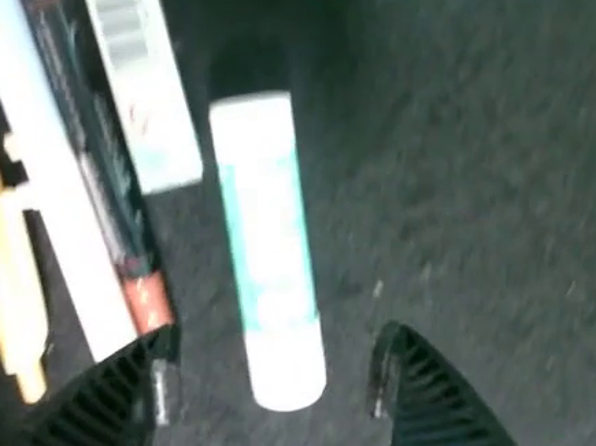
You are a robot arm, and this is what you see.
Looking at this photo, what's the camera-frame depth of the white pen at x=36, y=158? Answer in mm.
160 mm

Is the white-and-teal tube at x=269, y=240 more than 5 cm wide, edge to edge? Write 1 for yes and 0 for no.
0

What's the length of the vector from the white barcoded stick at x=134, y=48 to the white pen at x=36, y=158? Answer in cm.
3.8 cm

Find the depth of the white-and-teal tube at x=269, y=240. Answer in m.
0.165 m

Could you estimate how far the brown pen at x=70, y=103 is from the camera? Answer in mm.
157 mm

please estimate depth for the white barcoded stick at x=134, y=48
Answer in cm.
15.6 cm

